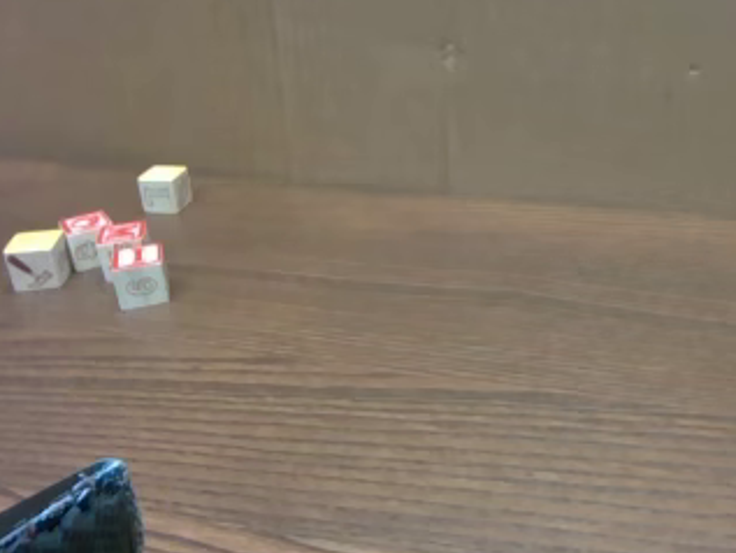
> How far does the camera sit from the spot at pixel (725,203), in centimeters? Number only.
56.1
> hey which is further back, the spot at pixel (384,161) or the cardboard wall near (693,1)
spot at pixel (384,161)
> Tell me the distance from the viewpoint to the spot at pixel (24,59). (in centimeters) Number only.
74.8
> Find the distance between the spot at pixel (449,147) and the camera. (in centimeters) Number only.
62.6
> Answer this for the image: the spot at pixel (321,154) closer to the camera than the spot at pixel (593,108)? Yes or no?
no
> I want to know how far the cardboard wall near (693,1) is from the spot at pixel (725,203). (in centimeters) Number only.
16.1
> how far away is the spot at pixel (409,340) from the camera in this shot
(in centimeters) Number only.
45.6
